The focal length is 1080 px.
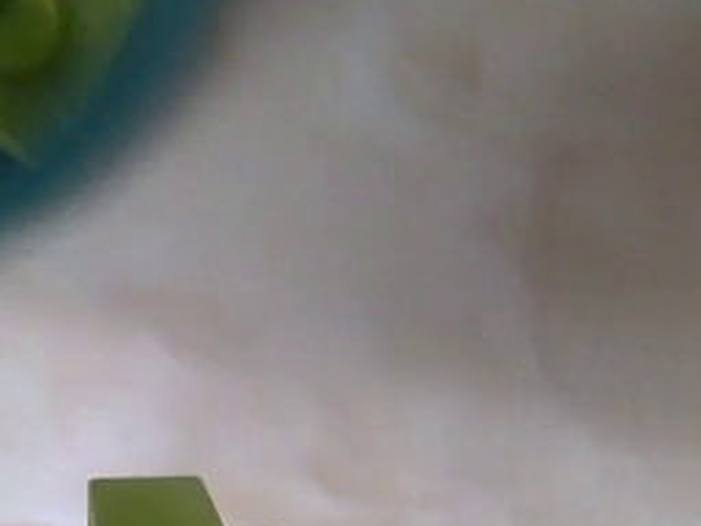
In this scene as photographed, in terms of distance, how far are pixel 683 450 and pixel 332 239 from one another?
2.26 inches

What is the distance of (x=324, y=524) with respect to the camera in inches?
6.16

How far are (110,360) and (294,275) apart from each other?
30 mm

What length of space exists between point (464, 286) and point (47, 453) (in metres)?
0.07

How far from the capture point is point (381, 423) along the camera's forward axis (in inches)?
6.18

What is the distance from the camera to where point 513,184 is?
159 millimetres

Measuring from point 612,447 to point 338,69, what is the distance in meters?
0.07

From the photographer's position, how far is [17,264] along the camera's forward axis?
0.516ft

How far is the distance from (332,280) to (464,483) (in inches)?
1.37

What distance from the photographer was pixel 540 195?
15.9cm

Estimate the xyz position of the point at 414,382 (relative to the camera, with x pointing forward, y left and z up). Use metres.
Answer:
(0.157, -0.009, -0.017)

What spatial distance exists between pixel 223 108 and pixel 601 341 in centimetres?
6.3

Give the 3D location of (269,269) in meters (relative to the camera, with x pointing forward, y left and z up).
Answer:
(0.158, 0.012, -0.001)

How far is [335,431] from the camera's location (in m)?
0.16

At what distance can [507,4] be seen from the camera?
0.524ft

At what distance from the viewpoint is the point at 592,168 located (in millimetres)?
159

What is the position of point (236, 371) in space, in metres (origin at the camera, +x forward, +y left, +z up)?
(0.157, 0.017, -0.016)

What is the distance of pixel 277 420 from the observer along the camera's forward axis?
0.515 feet
